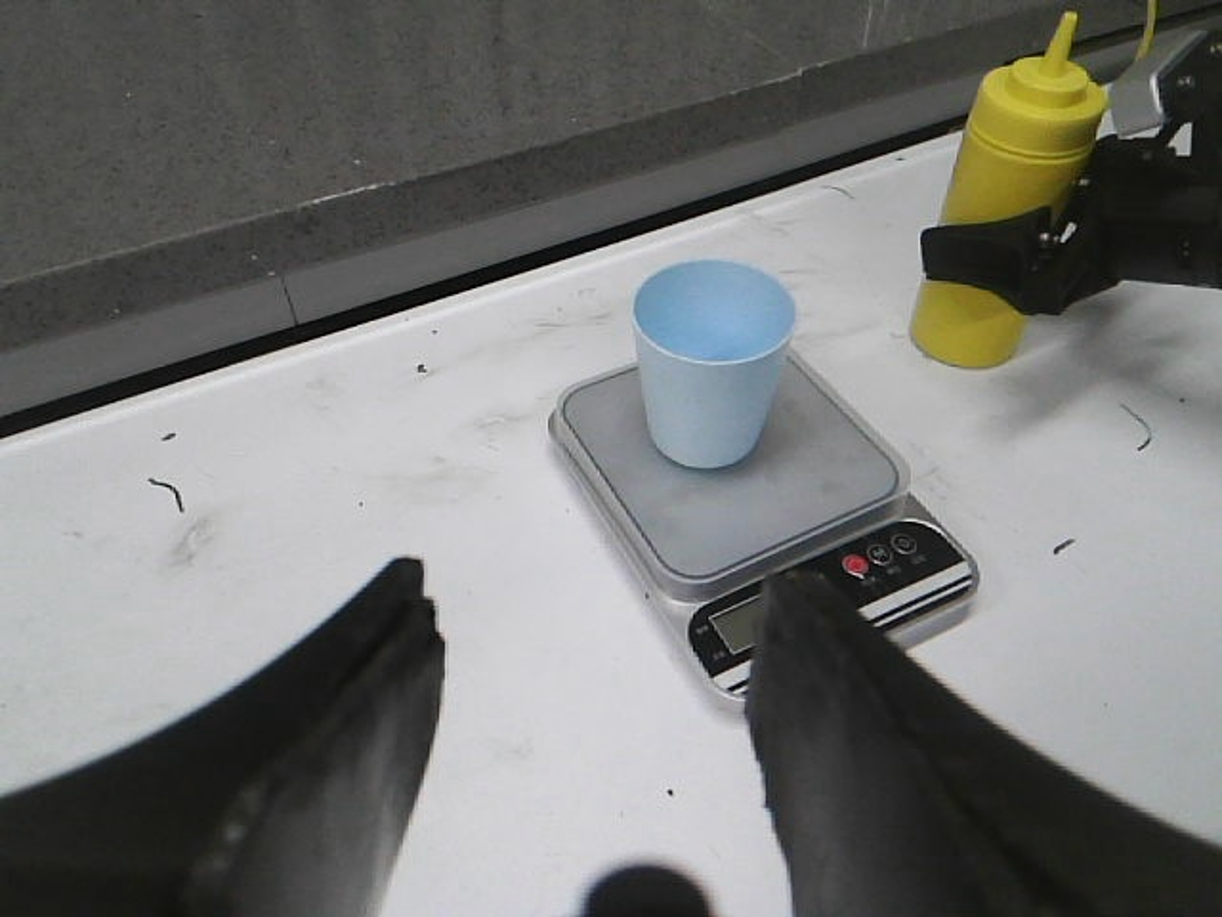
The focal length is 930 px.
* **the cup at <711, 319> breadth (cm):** 6.3
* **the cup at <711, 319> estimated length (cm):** 9.9
